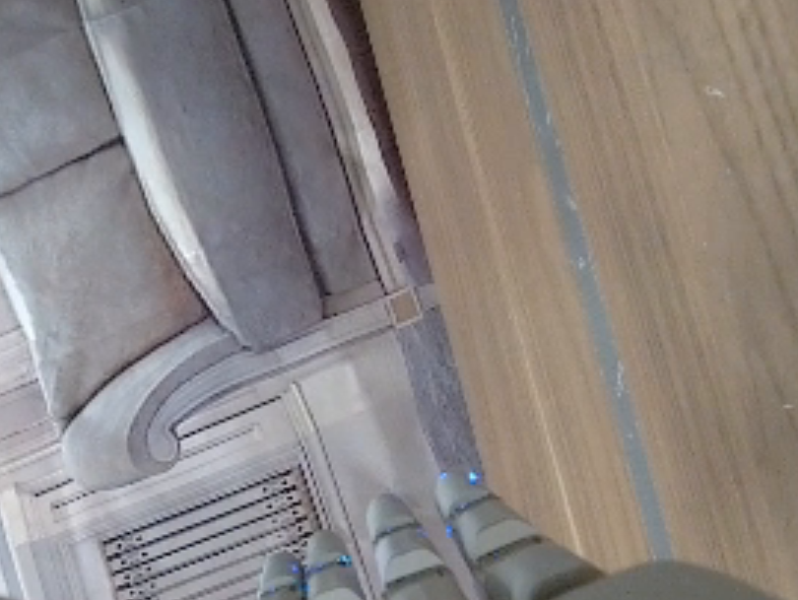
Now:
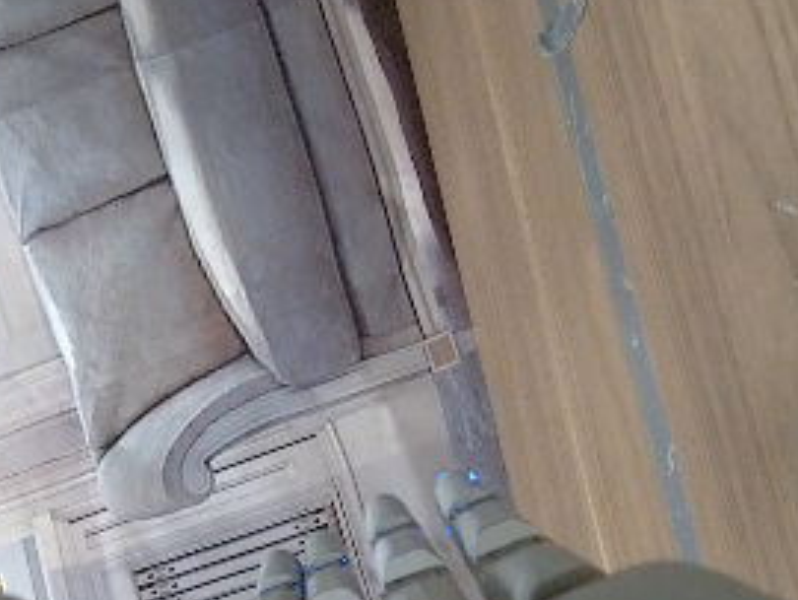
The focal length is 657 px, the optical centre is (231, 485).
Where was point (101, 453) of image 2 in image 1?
[65, 424]
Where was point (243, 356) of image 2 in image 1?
[205, 319]
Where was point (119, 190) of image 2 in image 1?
[71, 154]
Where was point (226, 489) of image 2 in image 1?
[192, 455]
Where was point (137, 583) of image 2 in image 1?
[105, 554]
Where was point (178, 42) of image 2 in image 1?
[127, 1]
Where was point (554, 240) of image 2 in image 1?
[503, 174]
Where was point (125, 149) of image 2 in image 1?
[77, 111]
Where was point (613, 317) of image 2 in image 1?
[560, 243]
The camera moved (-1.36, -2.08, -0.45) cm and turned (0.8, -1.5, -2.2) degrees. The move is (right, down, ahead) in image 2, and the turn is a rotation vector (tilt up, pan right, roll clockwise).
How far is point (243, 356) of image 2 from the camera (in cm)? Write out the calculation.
Match in image 1: (205, 319)
Lens distortion: small, but non-square pixels can throw off triangulation
Estimated depth ≈ 58.3 cm
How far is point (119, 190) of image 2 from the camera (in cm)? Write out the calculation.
Match in image 1: (71, 154)
Lens distortion: small, but non-square pixels can throw off triangulation
Estimated depth ≈ 58.7 cm
